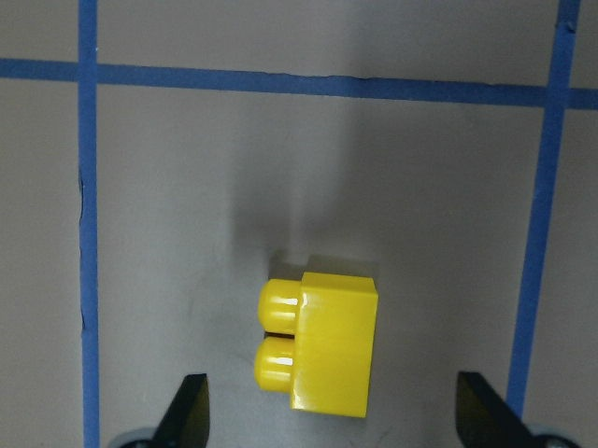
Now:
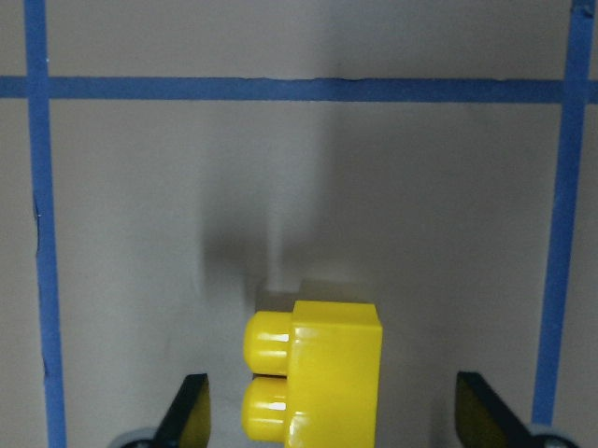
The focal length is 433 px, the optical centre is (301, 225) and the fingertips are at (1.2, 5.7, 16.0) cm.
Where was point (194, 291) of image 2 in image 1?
[216, 260]
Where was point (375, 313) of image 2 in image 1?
[372, 284]
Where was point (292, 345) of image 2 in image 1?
[300, 308]
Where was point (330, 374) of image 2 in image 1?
[331, 334]
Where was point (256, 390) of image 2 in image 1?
[268, 346]
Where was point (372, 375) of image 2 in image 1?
[368, 335]
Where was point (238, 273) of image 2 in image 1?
[256, 246]
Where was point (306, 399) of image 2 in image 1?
[310, 355]
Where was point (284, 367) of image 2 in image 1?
[292, 326]
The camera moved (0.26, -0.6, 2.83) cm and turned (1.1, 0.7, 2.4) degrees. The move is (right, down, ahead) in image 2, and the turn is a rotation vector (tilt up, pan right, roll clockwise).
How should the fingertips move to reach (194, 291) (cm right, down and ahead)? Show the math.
Match in image 1: (216, 260)
Lens distortion: small
With the camera's turn undone = (216, 260) rotated by (-1.1, -0.7, -2.4) degrees = (212, 272)
Parallax in y = 272 - 291 = -19 px
Pixels from centre = 272 - 225 = 47 px
Depth = (focal length · move down - pixels from centre · move ahead) / parallax = (433 · (-0.6) - 47 · 2.83) / (-19) = (-259.8 - 133.01) / (-19) = -392.81 / (-19) = 20.7 cm
Right of the camera = (x - centre x) · depth / focal length = (194 - 301) · 20.7 / 433 = -5.1 cm
Down from the camera = (y - centre y) · depth / focal length = (291 - 225) · 20.7 / 433 = 3.2 cm
Offset = (right, down, depth) - fingertips = (-5.1, 3.2, 20.7) - (1.2, 5.7, 16.0) = (-6.3, -2.5, 4.7) cm
Between the fingers? no
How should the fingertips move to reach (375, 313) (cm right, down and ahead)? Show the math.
Match in image 1: (372, 284)
Lens distortion: small
With the camera's turn undone = (372, 284) rotated by (-1.1, -0.7, -2.4) degrees = (369, 289)
Parallax in y = 289 - 313 = -24 px
Pixels from centre = 289 - 225 = 64 px
Depth = (focal length · move down - pixels from centre · move ahead) / parallax = (433 · (-0.6) - 64 · 2.83) / (-24) = (-259.8 - 181.12) / (-24) = -440.92 / (-24) = 18.4 cm
Right of the camera = (x - centre x) · depth / focal length = (375 - 301) · 18.4 / 433 = 3.1 cm
Down from the camera = (y - centre y) · depth / focal length = (313 - 225) · 18.4 / 433 = 3.7 cm
Offset = (right, down, depth) - fingertips = (3.1, 3.7, 18.4) - (1.2, 5.7, 16.0) = (1.9, -2.0, 2.4) cm
Between the fingers? no
